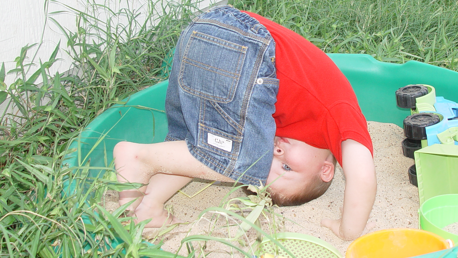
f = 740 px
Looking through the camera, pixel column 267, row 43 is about 155 cm away.
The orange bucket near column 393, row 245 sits 148 cm from the camera.
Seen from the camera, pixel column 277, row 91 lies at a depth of 158 cm.
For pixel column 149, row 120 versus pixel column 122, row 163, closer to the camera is pixel column 122, row 163.
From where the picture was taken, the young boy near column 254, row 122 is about 153 cm away.
